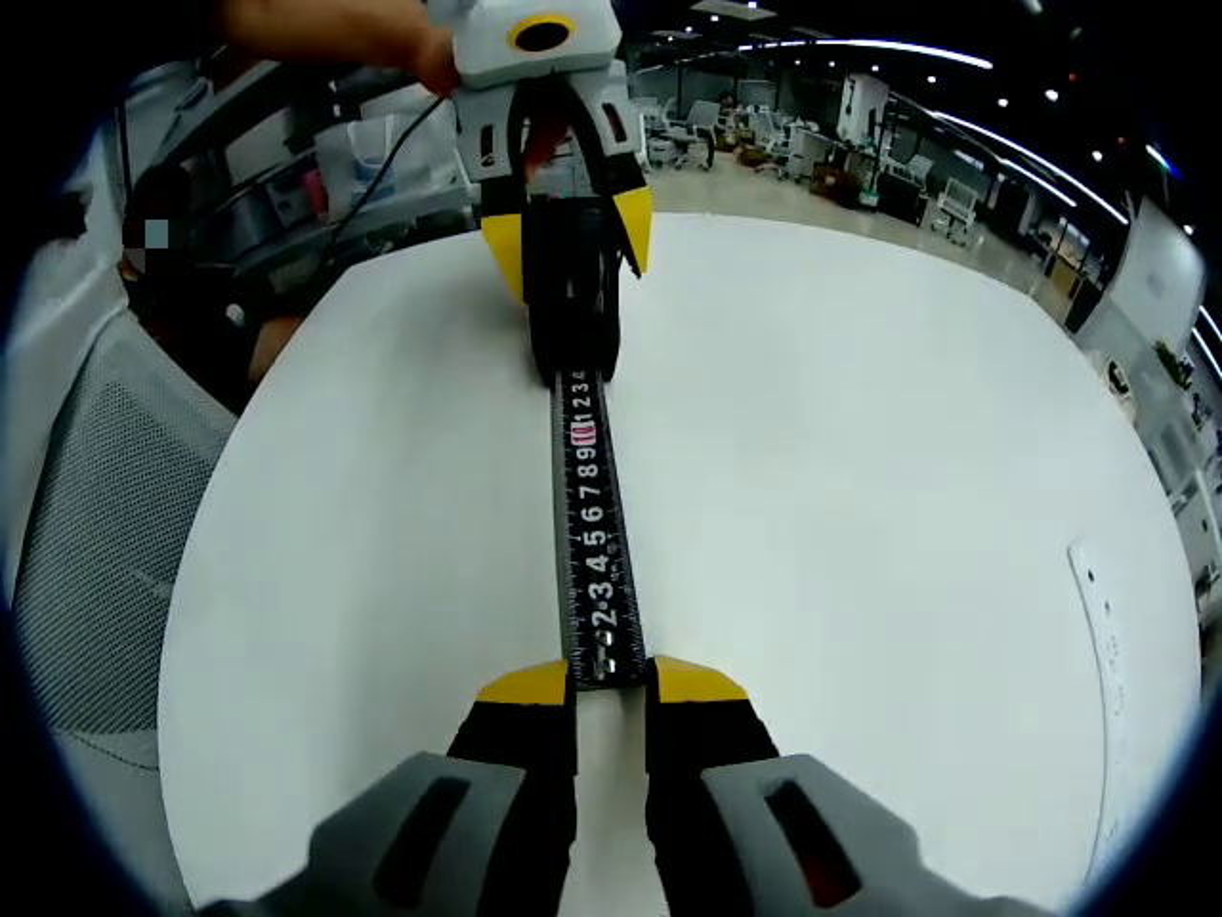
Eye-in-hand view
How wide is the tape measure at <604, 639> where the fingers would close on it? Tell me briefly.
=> About 0.9 in, judging by the image.
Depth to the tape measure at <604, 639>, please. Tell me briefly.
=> Approximately 4.7 in.
